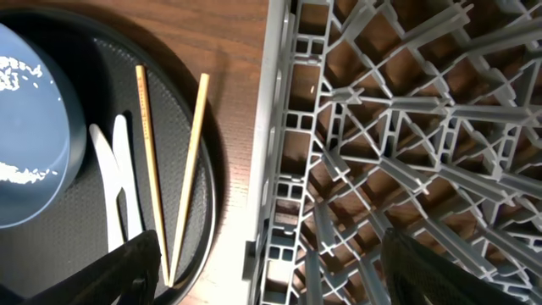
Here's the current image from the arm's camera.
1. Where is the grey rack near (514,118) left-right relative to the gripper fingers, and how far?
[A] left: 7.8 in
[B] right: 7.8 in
[B]
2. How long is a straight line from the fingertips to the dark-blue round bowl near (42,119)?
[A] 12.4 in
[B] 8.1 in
[A]
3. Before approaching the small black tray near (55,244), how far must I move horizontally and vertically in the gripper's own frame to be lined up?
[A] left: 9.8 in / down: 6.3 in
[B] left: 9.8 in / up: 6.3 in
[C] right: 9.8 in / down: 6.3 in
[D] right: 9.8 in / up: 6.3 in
[A]
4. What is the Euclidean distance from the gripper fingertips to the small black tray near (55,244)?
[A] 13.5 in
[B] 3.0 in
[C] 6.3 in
[A]
